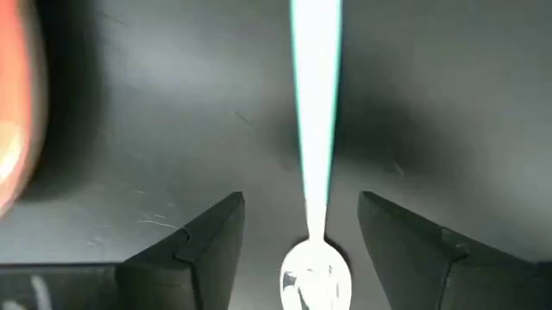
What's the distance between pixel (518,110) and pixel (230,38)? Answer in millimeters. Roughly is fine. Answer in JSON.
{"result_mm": 128}
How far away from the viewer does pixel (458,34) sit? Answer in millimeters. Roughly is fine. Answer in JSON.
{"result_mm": 109}
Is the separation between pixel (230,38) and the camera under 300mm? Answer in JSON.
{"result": true}
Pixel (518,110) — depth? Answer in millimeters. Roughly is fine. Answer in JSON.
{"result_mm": 109}
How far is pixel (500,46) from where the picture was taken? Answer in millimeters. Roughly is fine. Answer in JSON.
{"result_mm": 106}
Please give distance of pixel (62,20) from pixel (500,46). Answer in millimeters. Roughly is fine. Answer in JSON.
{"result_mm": 225}
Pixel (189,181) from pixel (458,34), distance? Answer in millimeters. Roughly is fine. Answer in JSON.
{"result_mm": 149}
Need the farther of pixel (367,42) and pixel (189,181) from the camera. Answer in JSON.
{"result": "pixel (189,181)"}
